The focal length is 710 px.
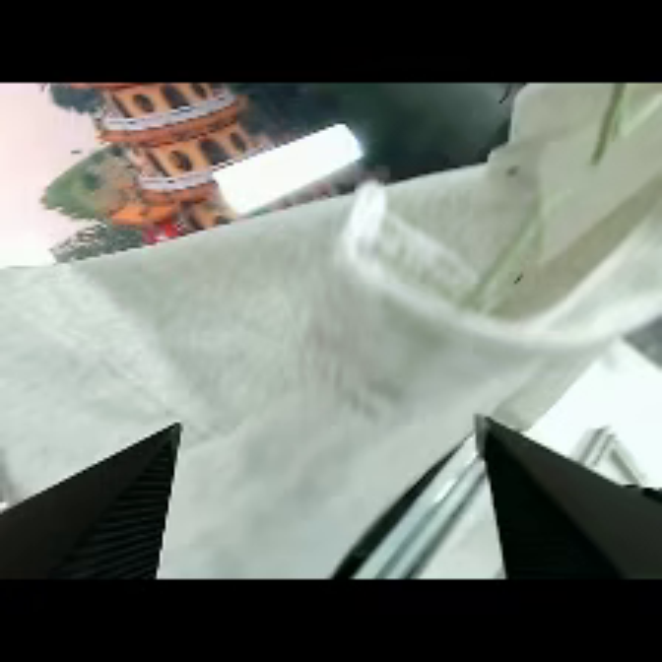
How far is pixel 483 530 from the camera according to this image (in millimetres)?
668

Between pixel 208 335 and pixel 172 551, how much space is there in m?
0.17

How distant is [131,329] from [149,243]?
0.281 ft

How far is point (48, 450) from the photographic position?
462 millimetres

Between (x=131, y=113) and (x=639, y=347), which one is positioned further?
(x=639, y=347)

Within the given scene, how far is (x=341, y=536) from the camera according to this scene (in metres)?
0.55

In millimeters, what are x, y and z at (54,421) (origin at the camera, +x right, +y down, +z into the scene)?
(-169, 53, 473)

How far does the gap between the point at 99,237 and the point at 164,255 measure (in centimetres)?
5.5

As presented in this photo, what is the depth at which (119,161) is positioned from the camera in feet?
1.97

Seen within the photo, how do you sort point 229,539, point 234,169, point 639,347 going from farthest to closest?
1. point 639,347
2. point 234,169
3. point 229,539

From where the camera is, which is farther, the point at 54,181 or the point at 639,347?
the point at 639,347

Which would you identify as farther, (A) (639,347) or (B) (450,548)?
(A) (639,347)

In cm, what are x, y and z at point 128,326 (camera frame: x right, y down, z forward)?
(-13.6, -1.2, 53.4)

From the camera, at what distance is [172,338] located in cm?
54.7

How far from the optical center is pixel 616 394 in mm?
903

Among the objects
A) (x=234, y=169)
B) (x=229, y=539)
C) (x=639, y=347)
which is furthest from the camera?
(x=639, y=347)

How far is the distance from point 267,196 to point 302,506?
0.31 meters

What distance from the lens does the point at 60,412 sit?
47.8cm

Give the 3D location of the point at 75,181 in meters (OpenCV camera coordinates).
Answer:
(-0.186, -0.128, 0.566)

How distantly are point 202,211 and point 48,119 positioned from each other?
0.476 feet

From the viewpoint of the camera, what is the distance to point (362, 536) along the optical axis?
22.80 inches

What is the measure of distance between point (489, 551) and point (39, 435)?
0.42m

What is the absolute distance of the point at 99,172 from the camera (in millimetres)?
582
